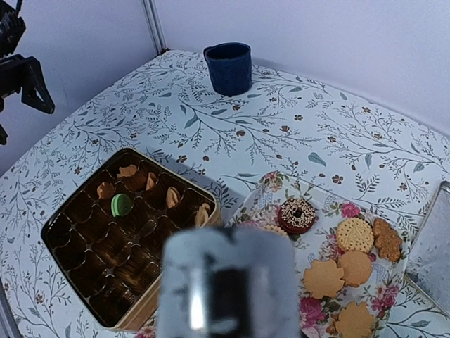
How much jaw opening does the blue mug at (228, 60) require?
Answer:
0.081 meters
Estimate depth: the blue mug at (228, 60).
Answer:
0.401 meters
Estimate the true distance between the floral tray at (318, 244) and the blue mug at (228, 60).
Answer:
0.333 meters
